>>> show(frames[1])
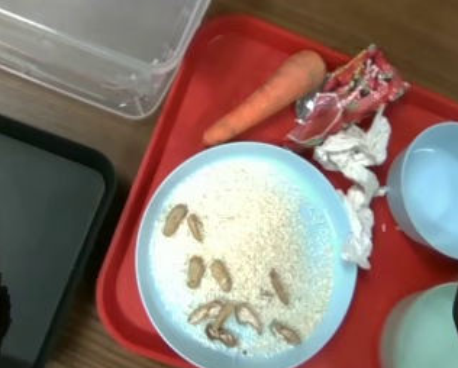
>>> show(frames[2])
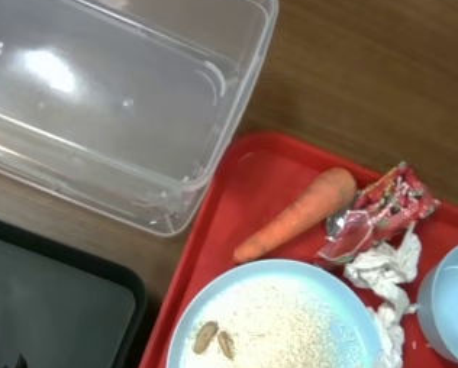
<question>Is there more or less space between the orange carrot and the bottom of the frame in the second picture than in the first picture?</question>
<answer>Less</answer>
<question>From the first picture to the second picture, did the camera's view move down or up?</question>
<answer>Up</answer>
